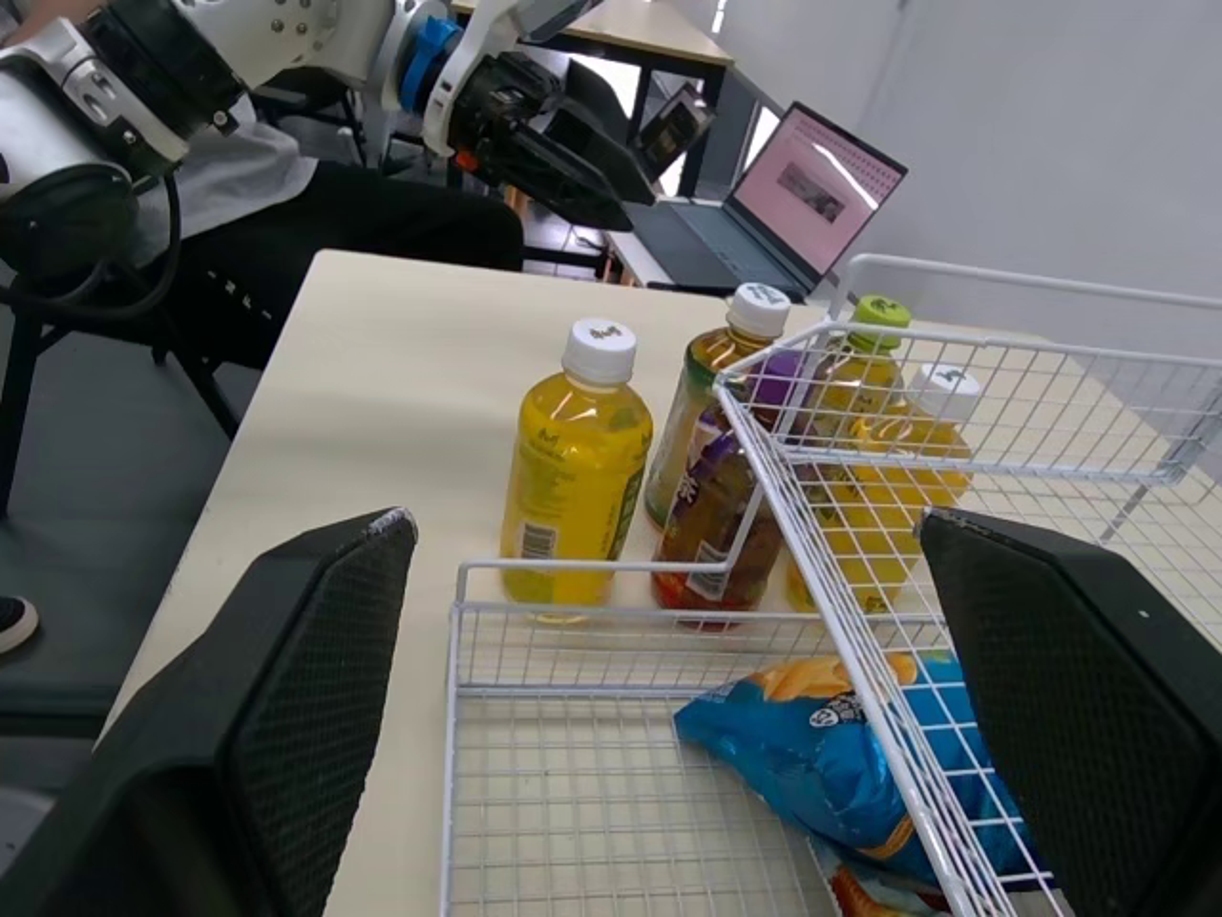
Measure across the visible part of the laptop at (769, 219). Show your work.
Actual size ≈ 35.4 cm
Opposite edges: (672, 280), (879, 151)
Apparent size = √((879 − 672)² + (280 − 151)²) = 244 px
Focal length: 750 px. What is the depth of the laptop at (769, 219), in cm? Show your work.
Distance from the camera = focal length × actual size / apparent size = 750 × 35.4 / 244 = 108.8 cm
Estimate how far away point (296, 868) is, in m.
0.07
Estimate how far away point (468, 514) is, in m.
0.42
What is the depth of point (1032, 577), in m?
0.08
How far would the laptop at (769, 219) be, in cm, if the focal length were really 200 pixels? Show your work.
Distance from the camera = focal length × actual size / apparent size = 200 × 35.4 / 244 = 29.0 cm
